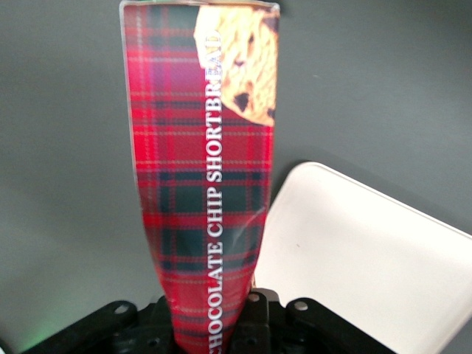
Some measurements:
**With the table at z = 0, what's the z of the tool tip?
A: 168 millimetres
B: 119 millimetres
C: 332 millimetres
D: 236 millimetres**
D

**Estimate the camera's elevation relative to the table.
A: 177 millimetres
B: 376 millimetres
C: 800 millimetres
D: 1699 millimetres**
B

